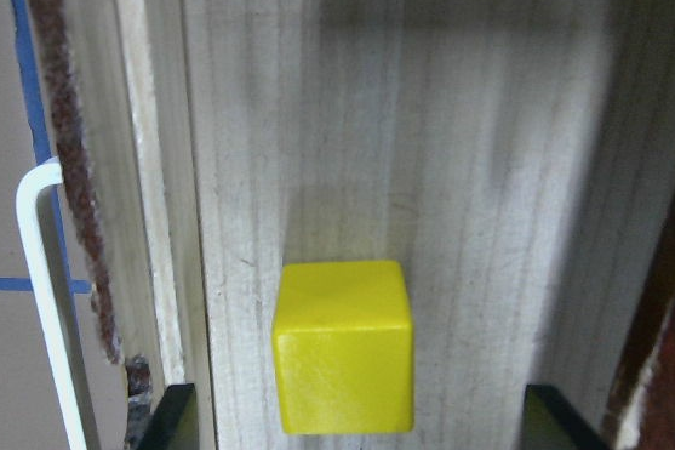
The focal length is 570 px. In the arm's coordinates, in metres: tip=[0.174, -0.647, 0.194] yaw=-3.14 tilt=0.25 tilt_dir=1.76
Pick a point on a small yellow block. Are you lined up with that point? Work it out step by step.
Small yellow block: pixel (343, 322)
Spot straight below the gripper: (331, 227)
Error right in the picture ≈ 0.001 m
Error up in the picture ≈ -0.011 m
Picture right, in the arm's axes = (cos(yaw), sin(yaw)) = (cos(-3.14), sin(-3.14)) = (-1.000, -0.002)
Picture up, in the arm's axes = (-sin(yaw), cos(yaw)) = (0.002, -1.000)
Move = error right × picture right + error up × picture up = 0.001 × (-1.000, -0.002) + (-0.011) × (0.002, -1.000) = (-0.001, 0.011) m
Target = tip + move = (0.174, -0.647) + (-0.001, 0.011) = (0.173, -0.636) m
Length of the move = √((-0.001)² + 0.011²) = 0.011 m
Lined up (within 0.02 m)? 0.011 < 0.02, so yes
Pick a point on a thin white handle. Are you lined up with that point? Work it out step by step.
Thin white handle: pixel (36, 187)
Spot straight below the gripper: (331, 227)
Error right in the picture ≈ -0.100 m
Error up in the picture ≈ 0.032 m
Picture right, in the arm's axes = (cos(yaw), sin(yaw)) = (cos(-3.14), sin(-3.14)) = (-1.000, -0.002)
Picture up, in the arm's axes = (-sin(yaw), cos(yaw)) = (0.002, -1.000)
Move = error right × picture right + error up × picture up = -0.100 × (-1.000, -0.002) + 0.032 × (0.002, -1.000) = (0.100, -0.032) m
Target = tip + move = (0.174, -0.647) + (0.100, -0.032) = (0.274, -0.679) m
Length of the move = √(0.100² + (-0.032)²) = 0.105 m
Lined up (within 0.02 m)? 0.105 ≥ 0.02, so no
